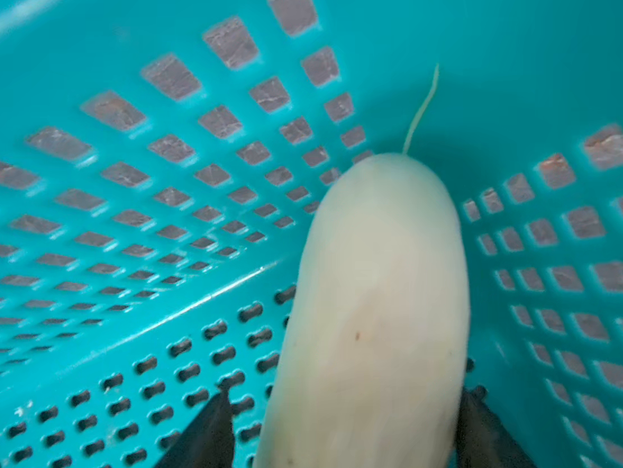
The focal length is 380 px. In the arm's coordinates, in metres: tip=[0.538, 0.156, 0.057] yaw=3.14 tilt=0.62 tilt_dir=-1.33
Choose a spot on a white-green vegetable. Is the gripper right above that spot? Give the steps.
White-green vegetable: at (375, 311)
Spot straight below the gripper: (338, 415)
Offset right in the picture ≈ 0.011 m
Offset up in the picture ≈ 0.026 m
Picture right, in the arm's axes = (cos(yaw), sin(yaw)) = (cos(3.14), sin(3.14)) = (-1.000, 0.002)
Picture up, in the arm's axes = (-sin(yaw), cos(yaw)) = (-0.002, -1.000)
Move = offset right × picture right + offset up × picture up = 0.011 × (-1.000, 0.002) + 0.026 × (-0.002, -1.000) = (-0.011, -0.026) m
Goal = tip + move = (0.538, 0.156) + (-0.011, -0.026) = (0.527, 0.130) m
Length of the move = √((-0.011)² + (-0.026)²) = 0.028 m
Lined up (within 0.02 m)? 0.028 ≥ 0.02, so no
